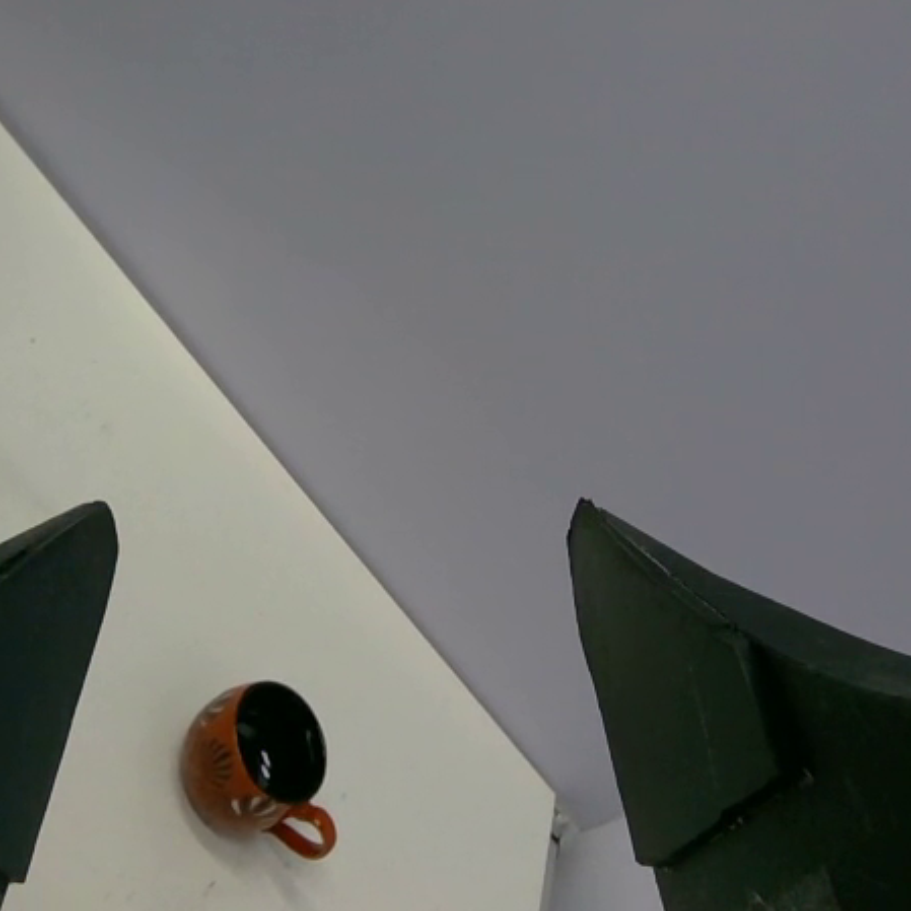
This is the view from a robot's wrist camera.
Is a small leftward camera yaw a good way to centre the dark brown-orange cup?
Yes
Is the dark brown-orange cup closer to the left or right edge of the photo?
Left
